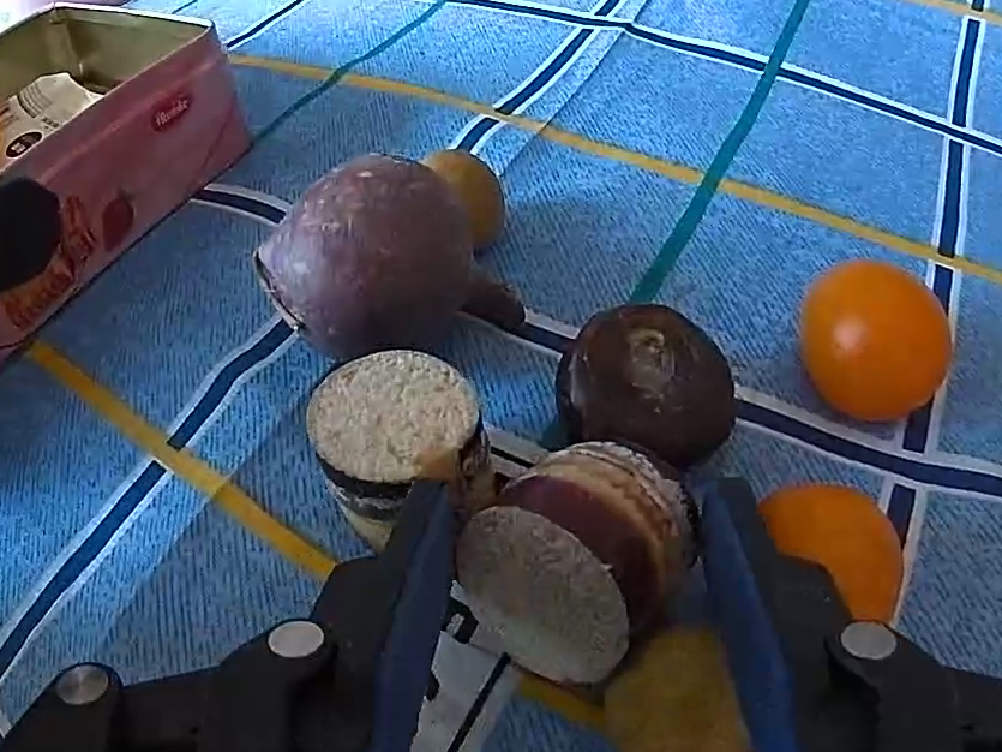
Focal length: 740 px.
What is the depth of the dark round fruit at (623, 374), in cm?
15.1
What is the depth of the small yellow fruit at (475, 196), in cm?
20.2
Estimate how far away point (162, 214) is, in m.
0.215
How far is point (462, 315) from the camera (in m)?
0.185
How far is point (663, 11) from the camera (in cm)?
29.7
